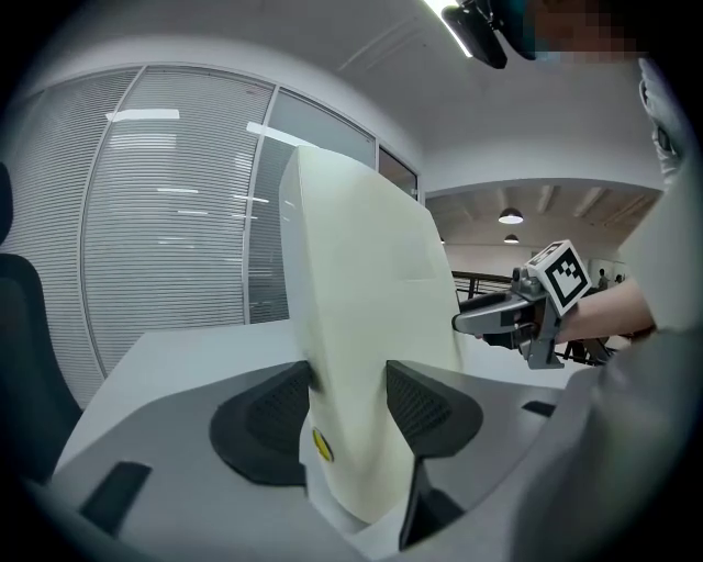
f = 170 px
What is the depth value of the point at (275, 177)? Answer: ~84.2 centimeters.
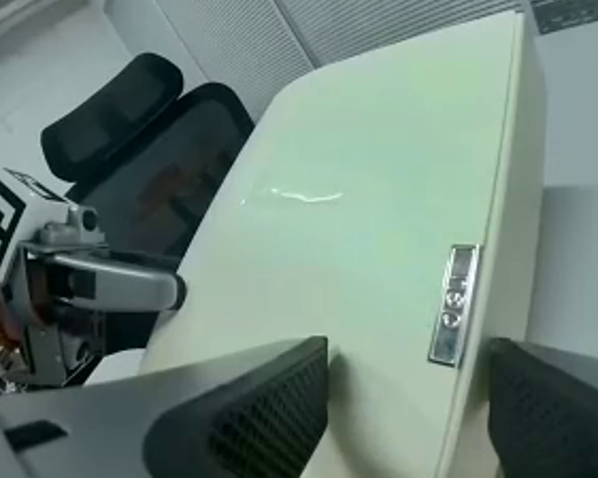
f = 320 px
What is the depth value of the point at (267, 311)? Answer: ~14.6 centimeters.
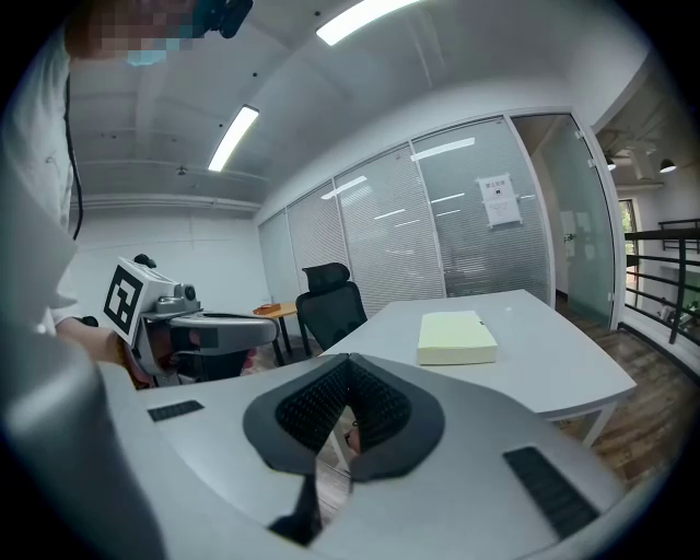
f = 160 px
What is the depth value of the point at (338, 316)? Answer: ~85.6 centimeters.
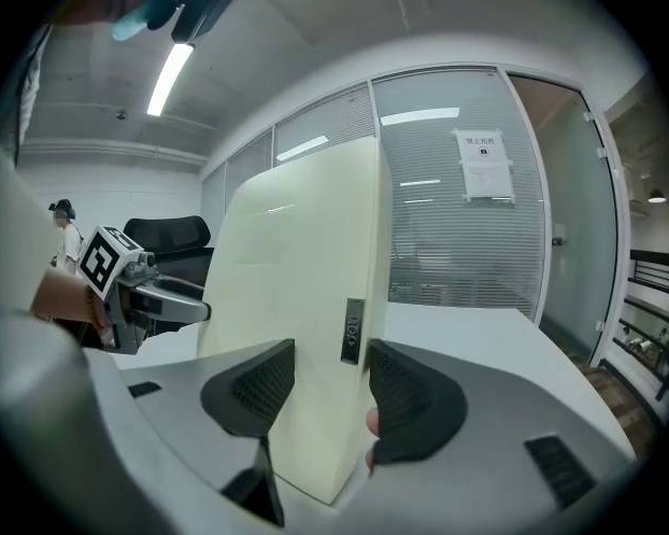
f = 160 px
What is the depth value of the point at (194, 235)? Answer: ~46.3 centimeters.
